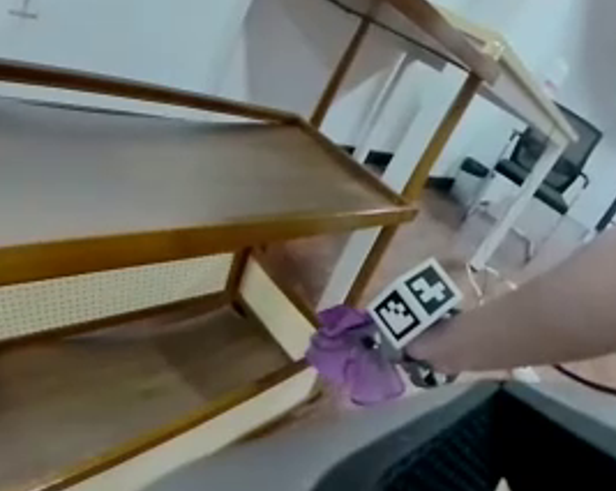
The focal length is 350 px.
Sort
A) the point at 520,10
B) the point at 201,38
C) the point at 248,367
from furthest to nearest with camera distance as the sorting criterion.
the point at 520,10 → the point at 201,38 → the point at 248,367

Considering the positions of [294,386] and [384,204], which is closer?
[384,204]

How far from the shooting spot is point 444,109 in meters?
0.498

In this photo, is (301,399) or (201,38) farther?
(201,38)

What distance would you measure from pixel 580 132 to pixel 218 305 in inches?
79.37

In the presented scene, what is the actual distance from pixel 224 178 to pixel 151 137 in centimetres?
10.1

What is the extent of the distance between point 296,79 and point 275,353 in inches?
39.85

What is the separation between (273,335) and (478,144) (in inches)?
75.20

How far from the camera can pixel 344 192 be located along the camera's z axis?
399mm

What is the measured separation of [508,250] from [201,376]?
5.253 ft

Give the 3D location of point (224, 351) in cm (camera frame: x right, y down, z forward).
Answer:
(-16.2, 19.7, 70.0)

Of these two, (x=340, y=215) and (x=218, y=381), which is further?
(x=218, y=381)

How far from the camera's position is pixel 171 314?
70.9 centimetres

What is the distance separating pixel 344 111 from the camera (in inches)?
60.16

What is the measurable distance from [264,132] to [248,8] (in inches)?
31.89

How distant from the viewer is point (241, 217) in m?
0.280

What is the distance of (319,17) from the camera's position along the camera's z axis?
3.806ft

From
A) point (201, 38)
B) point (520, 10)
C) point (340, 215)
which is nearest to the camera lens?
point (340, 215)

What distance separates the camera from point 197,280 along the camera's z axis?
70.9 centimetres

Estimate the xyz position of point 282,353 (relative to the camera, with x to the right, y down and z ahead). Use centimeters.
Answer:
(-5.6, 21.1, 71.7)

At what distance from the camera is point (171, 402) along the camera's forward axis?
58.9 centimetres

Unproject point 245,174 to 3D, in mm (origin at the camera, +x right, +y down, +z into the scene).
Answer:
(-62, -68, 358)

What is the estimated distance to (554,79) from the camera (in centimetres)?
175.2
